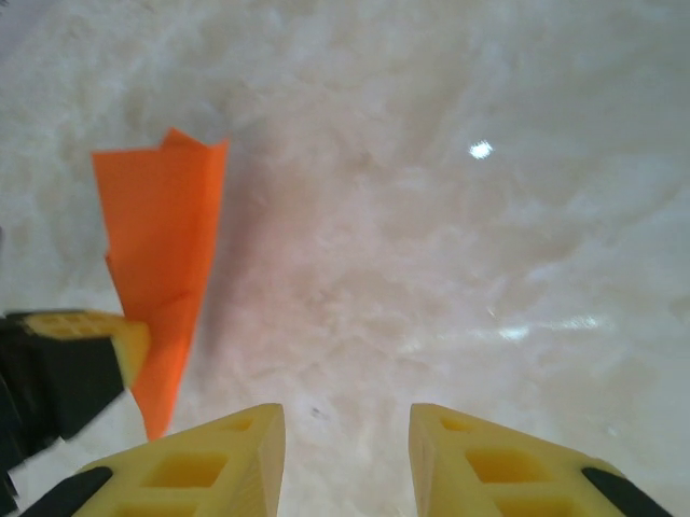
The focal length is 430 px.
[INFO] the point at (164, 484)–the point at (371, 123) distance (m): 0.22
[INFO] the point at (364, 234) z distance from camera (m): 0.25
[INFO] camera-to-point at (521, 364) distance (m): 0.20
[INFO] distance from camera to the point at (204, 167) (m): 0.26
